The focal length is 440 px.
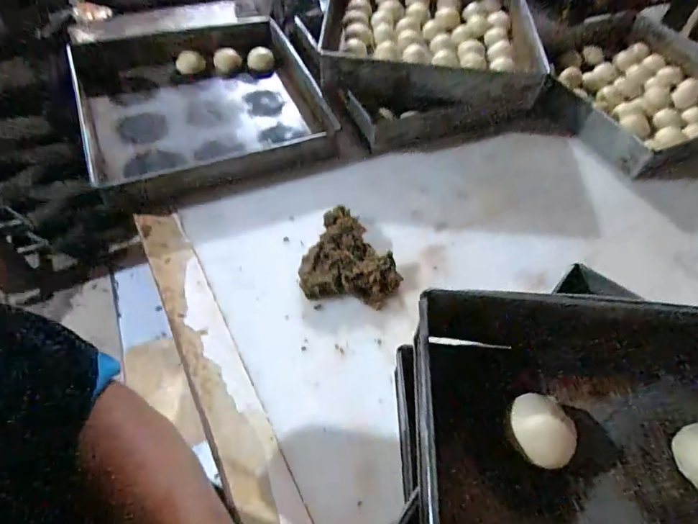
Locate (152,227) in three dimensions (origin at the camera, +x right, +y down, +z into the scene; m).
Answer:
(-0.317, -0.055, 0.710)

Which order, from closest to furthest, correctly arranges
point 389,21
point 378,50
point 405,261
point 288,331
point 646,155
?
point 288,331, point 405,261, point 646,155, point 378,50, point 389,21

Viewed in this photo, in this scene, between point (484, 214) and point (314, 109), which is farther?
point (314, 109)

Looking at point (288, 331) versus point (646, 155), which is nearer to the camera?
point (288, 331)

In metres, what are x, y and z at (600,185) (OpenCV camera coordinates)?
(0.447, -0.136, 0.781)

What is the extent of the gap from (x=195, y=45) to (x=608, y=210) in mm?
886

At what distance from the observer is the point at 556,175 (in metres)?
0.775

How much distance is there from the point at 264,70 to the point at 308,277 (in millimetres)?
620

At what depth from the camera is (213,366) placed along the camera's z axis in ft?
1.869

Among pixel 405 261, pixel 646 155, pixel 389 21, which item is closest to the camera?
pixel 405 261

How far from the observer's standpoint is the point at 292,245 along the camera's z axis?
0.687 meters

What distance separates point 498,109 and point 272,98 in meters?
0.454

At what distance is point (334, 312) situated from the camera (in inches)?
24.48

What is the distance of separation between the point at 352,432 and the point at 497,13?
963mm

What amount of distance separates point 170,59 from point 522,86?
0.738m

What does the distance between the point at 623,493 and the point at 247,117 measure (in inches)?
32.72

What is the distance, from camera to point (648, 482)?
0.326 m

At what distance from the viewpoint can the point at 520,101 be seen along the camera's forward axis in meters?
0.835

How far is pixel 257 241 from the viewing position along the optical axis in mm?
700

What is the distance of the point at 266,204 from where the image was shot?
0.780 m

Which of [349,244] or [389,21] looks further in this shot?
[389,21]

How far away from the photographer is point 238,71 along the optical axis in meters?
0.944

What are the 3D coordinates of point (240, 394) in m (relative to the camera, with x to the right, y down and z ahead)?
(-0.137, 0.168, 0.554)
